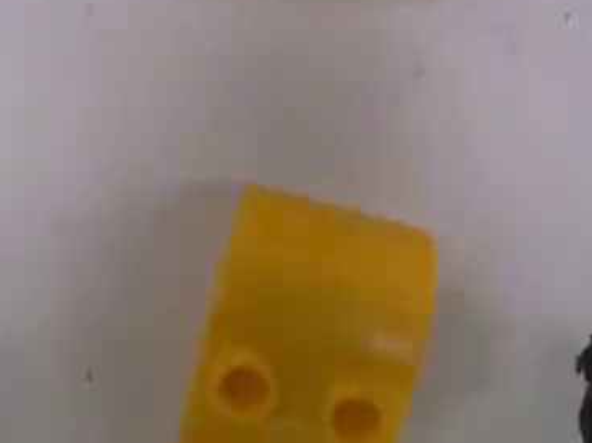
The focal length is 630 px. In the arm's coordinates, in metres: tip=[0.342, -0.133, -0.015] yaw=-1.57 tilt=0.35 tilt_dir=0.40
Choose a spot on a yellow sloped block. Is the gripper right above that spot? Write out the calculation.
Yellow sloped block: pixel (306, 369)
Going straight down, the gripper lands at: (274, 393)
Gap right in the picture ≈ 0.005 m
Gap up in the picture ≈ 0.009 m
Picture right, in the arm's axes = (cos(yaw), sin(yaw)) = (cos(-1.57), sin(-1.57)) = (0.001, -1.000)
Picture up, in the arm's axes = (-sin(yaw), cos(yaw)) = (1.000, 0.001)
Move = gap right × picture right + gap up × picture up = 0.005 × (0.001, -1.000) + 0.009 × (1.000, 0.001) = (0.009, -0.005) m
Goal = tip + move = (0.342, -0.133) + (0.009, -0.005) = (0.351, -0.138) m
Distance to move = √(0.009² + (-0.005)²) = 0.010 m
Lined up (within 0.02 m)? 0.010 < 0.02, so yes
